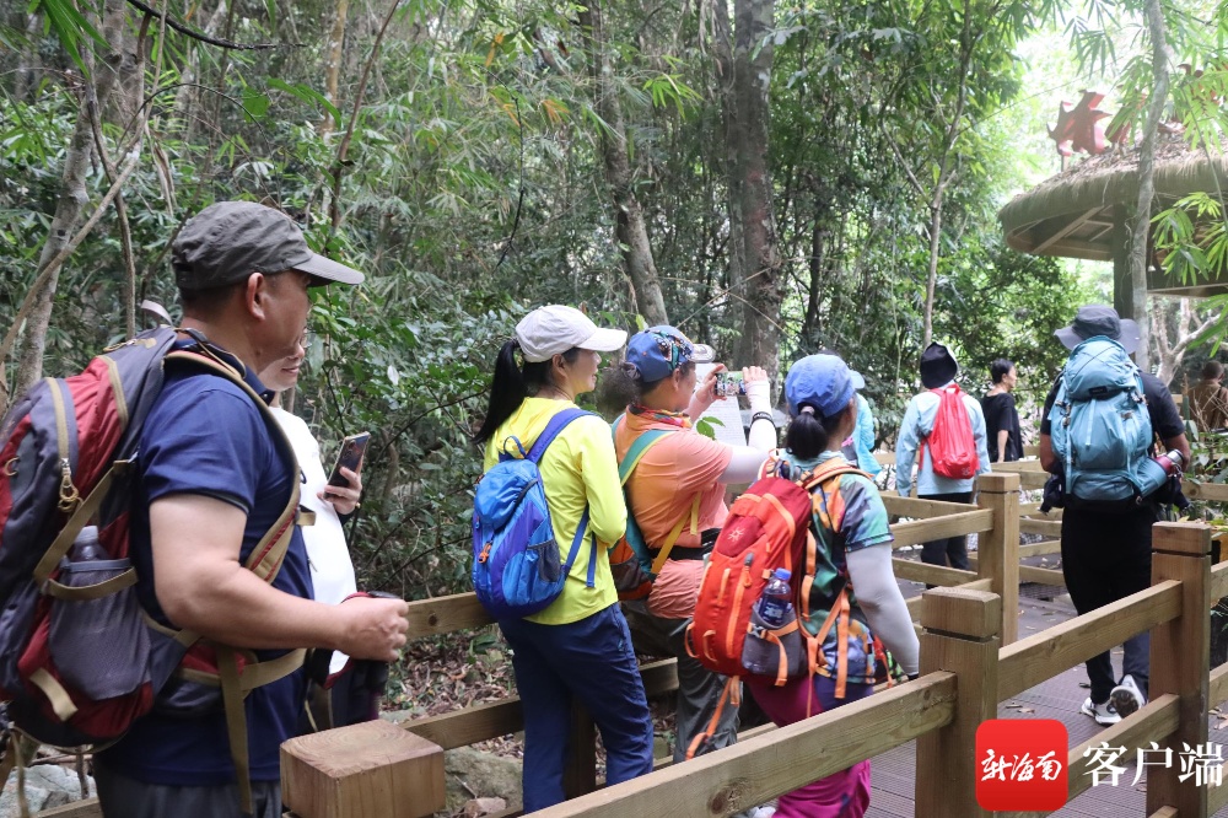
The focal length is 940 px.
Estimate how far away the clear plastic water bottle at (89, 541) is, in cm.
137.7
